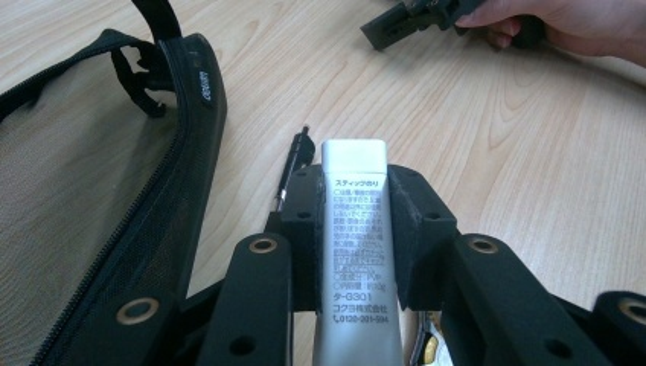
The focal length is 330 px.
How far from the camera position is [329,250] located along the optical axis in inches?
3.57

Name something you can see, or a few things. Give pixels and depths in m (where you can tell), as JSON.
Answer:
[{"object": "black mesh pouch", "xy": [92, 212]}, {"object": "dark pen", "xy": [294, 163]}, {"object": "glue stick", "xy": [355, 252], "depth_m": 0.091}]

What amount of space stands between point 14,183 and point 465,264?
25.6cm

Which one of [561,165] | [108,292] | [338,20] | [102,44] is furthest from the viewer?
[338,20]

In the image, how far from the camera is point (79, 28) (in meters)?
0.28

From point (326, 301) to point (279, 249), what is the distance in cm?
2.3

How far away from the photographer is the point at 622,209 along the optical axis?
0.684 ft

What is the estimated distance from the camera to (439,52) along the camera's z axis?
11.08 inches

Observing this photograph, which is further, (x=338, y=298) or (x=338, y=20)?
(x=338, y=20)

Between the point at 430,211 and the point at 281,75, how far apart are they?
0.21 m

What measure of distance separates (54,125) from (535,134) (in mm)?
339

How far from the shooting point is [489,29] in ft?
0.93

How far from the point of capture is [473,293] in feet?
0.20

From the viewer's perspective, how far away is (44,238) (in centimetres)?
18.4

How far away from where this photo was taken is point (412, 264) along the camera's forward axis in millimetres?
79

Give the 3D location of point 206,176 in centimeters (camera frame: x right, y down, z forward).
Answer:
(-5.3, -0.3, 15.0)

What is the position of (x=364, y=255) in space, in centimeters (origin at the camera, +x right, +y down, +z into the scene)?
(1.1, 2.0, 9.0)

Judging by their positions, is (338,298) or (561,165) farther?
(561,165)
